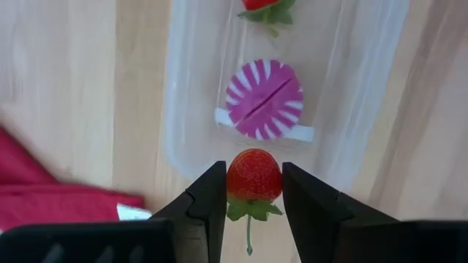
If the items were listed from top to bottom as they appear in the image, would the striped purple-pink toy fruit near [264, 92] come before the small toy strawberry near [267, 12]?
no

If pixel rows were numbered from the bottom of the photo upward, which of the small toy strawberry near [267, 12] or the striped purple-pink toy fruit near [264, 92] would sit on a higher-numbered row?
the small toy strawberry

